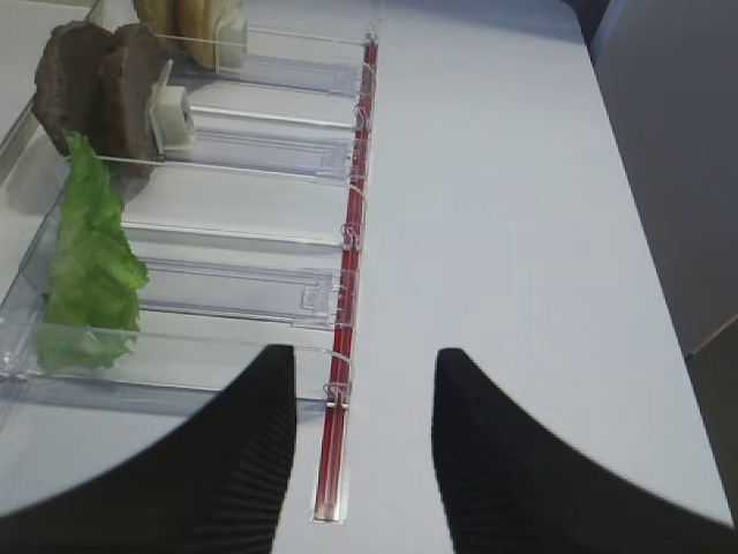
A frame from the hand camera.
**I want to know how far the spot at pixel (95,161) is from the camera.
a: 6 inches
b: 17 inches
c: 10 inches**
c: 10 inches

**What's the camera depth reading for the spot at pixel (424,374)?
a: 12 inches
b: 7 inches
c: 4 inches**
a: 12 inches

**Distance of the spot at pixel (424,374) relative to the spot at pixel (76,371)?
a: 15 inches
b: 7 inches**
b: 7 inches

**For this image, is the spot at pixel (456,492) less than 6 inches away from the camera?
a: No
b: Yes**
b: Yes

